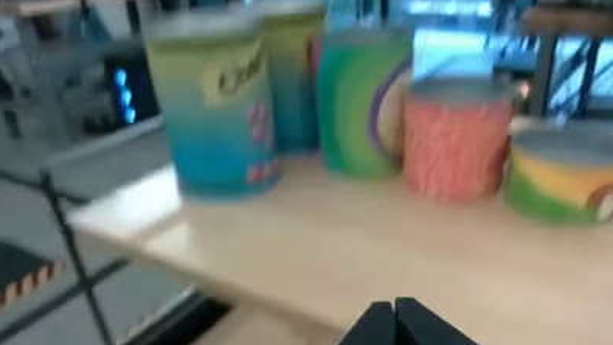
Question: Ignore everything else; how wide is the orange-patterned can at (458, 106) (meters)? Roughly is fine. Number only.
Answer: 0.06

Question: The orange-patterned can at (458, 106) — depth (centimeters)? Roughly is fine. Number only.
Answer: 27

